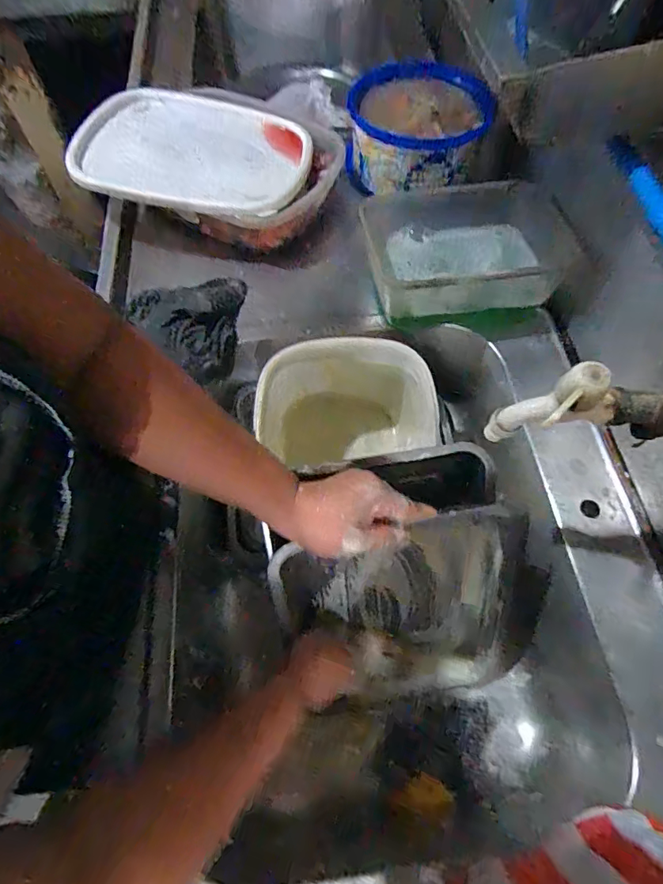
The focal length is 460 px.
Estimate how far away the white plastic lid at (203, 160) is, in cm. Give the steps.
Opposite edges: (76, 131), (308, 177)
Physical span ≈ 36.1 cm
Span in the image = √((308 − 76)² + (177 − 131)²) = 237 px
Depth = focal length × physical span / span in the image = 460 × 36.1 / 237 = 70.1 cm
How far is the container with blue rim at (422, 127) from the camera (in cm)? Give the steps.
Opposite edges: (347, 112), (495, 112)
Physical span ≈ 24.4 cm
Span in the image = 495 − 347 = 148 px
Depth = focal length × physical span / span in the image = 460 × 24.4 / 148 = 75.8 cm
